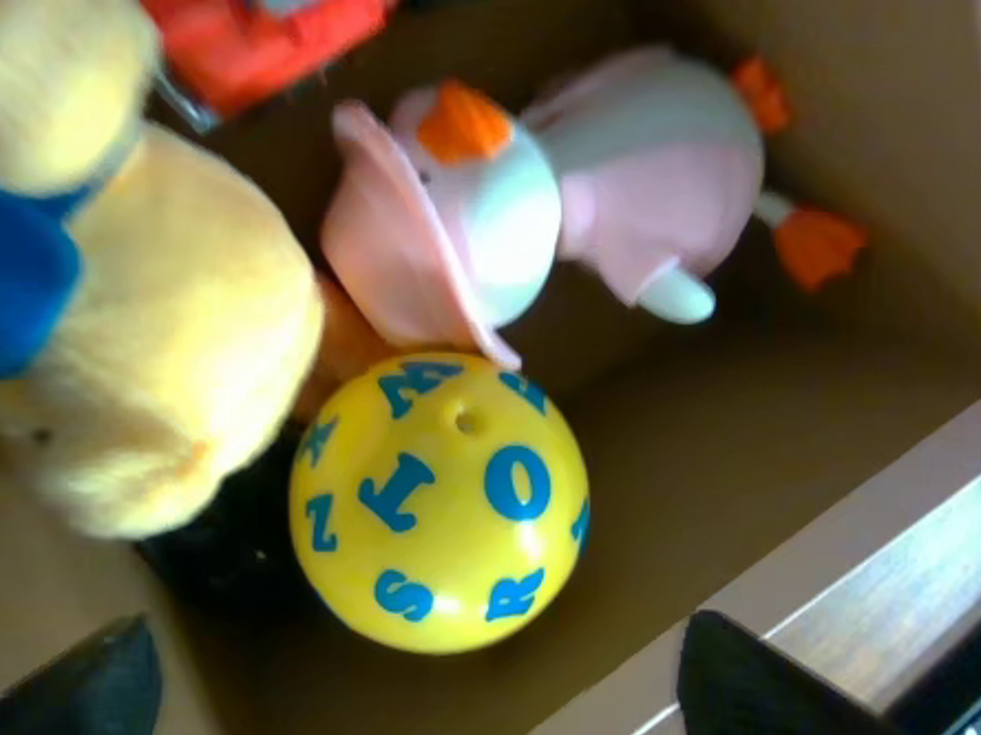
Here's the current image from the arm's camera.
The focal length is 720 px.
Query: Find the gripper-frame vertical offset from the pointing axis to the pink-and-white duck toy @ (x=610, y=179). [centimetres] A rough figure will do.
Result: 5 cm up
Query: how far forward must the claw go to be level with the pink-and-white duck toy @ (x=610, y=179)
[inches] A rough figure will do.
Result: around 4 in
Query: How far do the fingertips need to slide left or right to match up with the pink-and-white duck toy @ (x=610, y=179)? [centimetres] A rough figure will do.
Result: 4 cm to the right
